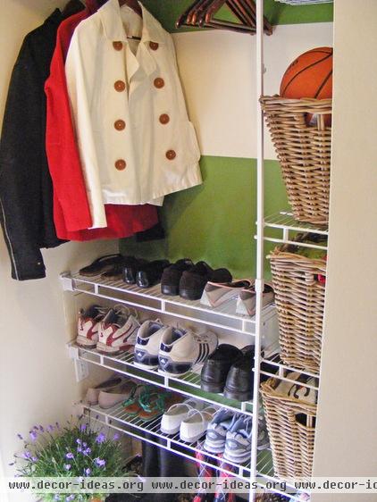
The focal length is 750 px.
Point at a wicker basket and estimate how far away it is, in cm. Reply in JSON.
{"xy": [298, 306], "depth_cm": 225.6}
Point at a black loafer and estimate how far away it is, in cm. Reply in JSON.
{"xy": [245, 376], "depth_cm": 248.5}
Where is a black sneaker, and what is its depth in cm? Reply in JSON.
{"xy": [200, 280], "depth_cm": 258.0}
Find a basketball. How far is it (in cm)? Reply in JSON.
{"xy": [310, 77], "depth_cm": 213.3}
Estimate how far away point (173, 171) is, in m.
2.693
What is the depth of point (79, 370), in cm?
302.3
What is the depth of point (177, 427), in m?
2.783
